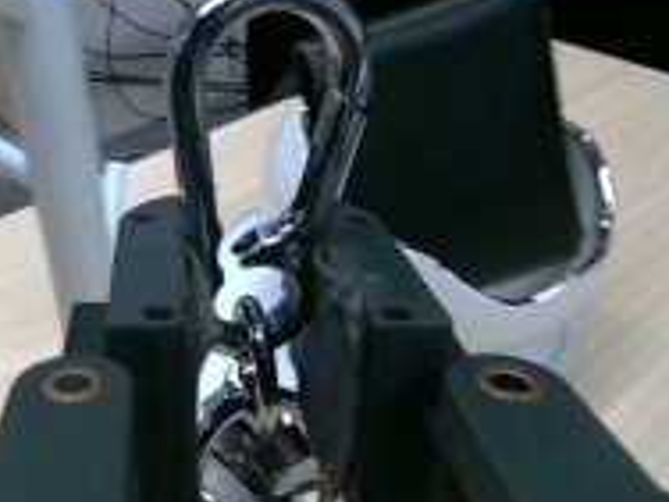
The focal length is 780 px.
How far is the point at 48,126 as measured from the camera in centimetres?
18.7

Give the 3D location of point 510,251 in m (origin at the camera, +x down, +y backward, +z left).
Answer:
(-0.001, -0.317, -0.066)

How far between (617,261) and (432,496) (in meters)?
0.348

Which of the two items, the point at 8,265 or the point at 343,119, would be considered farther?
the point at 8,265

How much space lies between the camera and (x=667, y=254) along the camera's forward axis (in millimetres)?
418

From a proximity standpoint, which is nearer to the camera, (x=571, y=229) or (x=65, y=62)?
(x=65, y=62)

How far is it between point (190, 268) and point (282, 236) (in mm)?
15

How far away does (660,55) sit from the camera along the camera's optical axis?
110.0 cm

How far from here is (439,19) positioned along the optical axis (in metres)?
0.285

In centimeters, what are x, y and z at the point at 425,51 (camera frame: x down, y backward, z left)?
(-7.1, -28.3, -3.1)

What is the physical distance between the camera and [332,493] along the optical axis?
92 mm

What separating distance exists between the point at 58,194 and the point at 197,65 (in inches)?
4.98

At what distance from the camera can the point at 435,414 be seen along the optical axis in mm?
84

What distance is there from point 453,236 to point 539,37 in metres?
0.080

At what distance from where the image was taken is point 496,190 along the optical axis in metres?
0.308

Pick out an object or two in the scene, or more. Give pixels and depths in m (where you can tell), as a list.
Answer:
- white stand [19, 48]: 0.171 m
- chrome snap hook [265, 137]

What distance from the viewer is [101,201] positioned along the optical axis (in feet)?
0.684

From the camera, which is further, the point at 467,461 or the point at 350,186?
the point at 350,186
